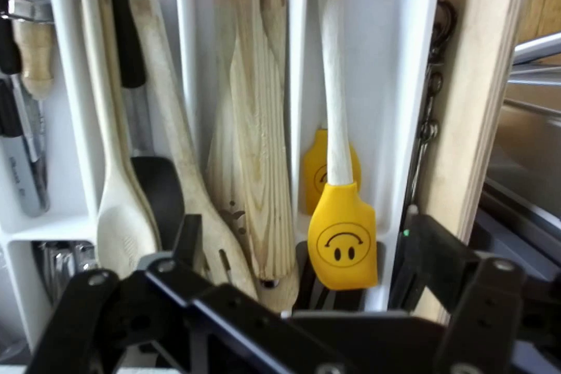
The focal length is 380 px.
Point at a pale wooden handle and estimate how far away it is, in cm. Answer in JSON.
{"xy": [33, 34], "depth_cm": 32.0}
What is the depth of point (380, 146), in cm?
36.1
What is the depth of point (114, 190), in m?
0.33
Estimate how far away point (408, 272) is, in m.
0.36
